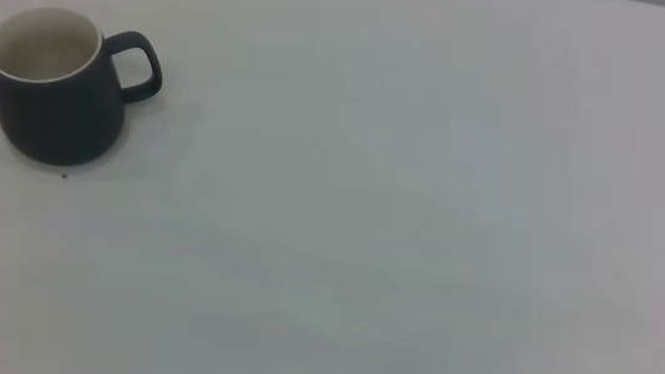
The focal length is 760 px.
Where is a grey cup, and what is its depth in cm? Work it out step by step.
Position in the image: (52, 107)
Edges: (42, 163), (89, 19)
Span in pixels = √((89 - 42)² + (163 - 19)²) = 151 px
Physical span ≈ 11.2 cm
Depth = focal length · physical span / span in pixels = 760 · 11.2 / 151 = 56.4 cm
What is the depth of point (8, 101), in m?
0.540
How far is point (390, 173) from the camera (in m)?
0.600
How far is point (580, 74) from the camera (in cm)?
66.4
